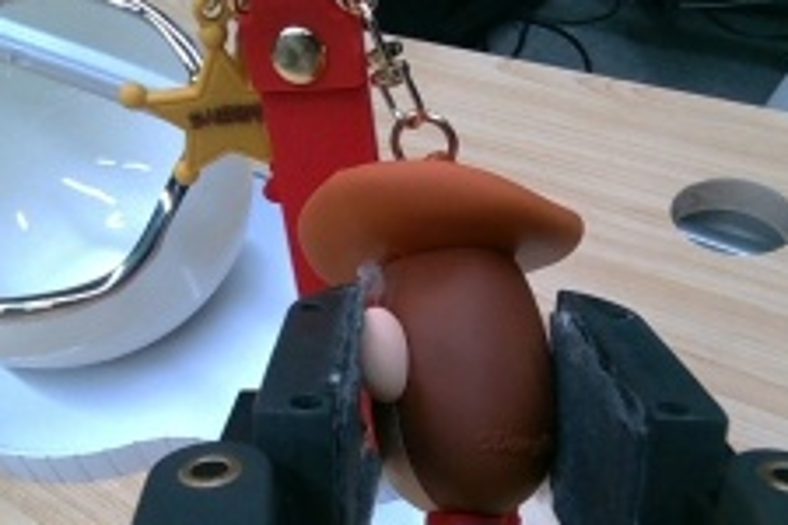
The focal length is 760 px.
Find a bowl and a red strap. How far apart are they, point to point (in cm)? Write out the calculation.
Bowl: at (33, 239), depth ≈ 29.0 cm
Red strap: at (320, 117), depth ≈ 17.1 cm
Offset in the image plane ≈ 12.2 cm
Depth offset = 29.0 − 17.1 = 11.9 cm
Straight-line distance = √(offset in the image plane² + depth offset²) = √(12.2² + 11.9²) = 17.0 cm
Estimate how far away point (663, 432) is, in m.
0.073
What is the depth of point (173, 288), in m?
0.244
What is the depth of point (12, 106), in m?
0.282
